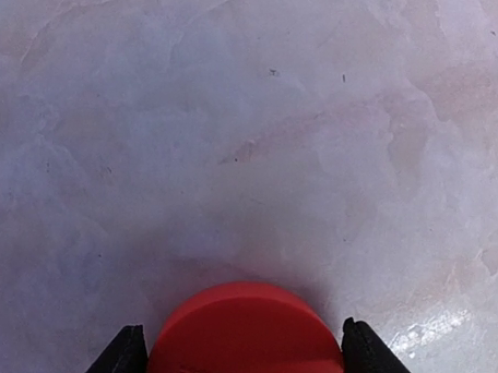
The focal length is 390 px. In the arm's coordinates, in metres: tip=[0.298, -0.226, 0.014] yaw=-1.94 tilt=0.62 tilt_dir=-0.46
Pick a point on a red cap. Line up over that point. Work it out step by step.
Red cap: pixel (244, 349)
Where the gripper would land: (244, 343)
Offset right in the image ≈ -0.001 m
Offset up in the image ≈ 0.003 m
Image right, in the arm's axes = (cos(yaw), sin(yaw)) = (cos(-1.94), sin(-1.94)) = (-0.361, -0.933)
Image up, in the arm's axes = (-sin(yaw), cos(yaw)) = (0.933, -0.361)
Move = offset right * image right + offset up * image up = -0.001 * (-0.361, -0.933) + 0.003 * (0.933, -0.361) = (0.003, 0.000) m
Target = tip + move = (0.298, -0.226) + (0.003, 0.000) = (0.301, -0.226) m
Length of the move = sqrt(0.003^2 + 0.000^2) = 0.003 m
Lined up already (within 0.02 m)? 0.003 < 0.02, so yes
